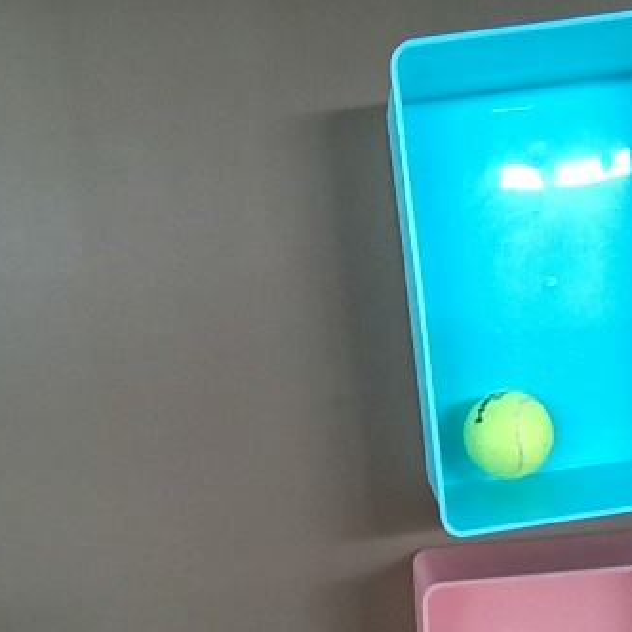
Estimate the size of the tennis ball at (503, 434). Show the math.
Actual span: about 6.4 cm
Edges: (463, 434), (553, 434)
Span in pixels = 553 - 463 = 90 px
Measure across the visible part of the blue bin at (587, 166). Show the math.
Actual span: about 32.2 cm
Edges: (575, 19), (629, 511)
Span in pixels = sqrt((629 - 575)^2 + (511 - 19)^2) = 495 px
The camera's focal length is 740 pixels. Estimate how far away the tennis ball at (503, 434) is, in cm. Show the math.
Distance = focal length * actual span / span in pixels = 740 * 6.4 / 90 = 52.6 cm
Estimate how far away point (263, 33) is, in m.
0.542
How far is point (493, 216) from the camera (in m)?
0.569
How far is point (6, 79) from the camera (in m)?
0.541
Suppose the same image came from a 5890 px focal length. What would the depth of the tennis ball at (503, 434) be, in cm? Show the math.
Distance = focal length * actual span / span in pixels = 5890 * 6.4 / 90 = 418.8 cm
